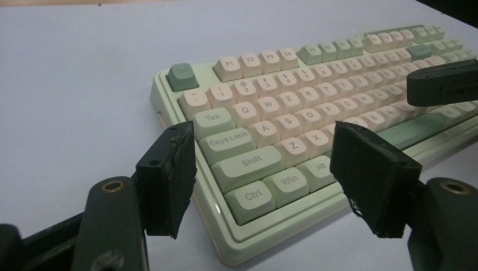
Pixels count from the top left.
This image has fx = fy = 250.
- Please compute the straight-line distance between the keyboard seen at column 264, row 99 and the Shift key seen at column 246, row 167. Answer in m.
- 0.060 m.
- Is the Shift key seen at column 246, row 167 more than 0.04 m wide, edge to edge?
- No.
- Before I go further, how long is the Shift key seen at column 246, row 167? Answer in m.
- 0.040 m.
- Pick the nearer of the Shift key seen at column 246, row 167 and the keyboard.
- The Shift key.
